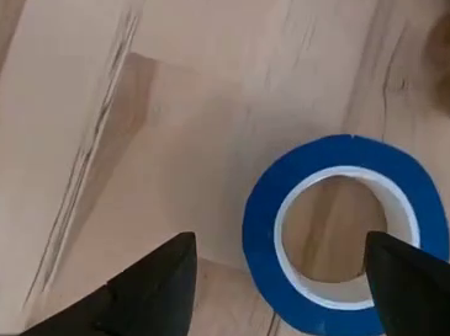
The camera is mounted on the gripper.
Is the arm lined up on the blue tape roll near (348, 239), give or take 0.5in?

nope

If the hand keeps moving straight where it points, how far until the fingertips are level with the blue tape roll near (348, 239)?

2.4cm

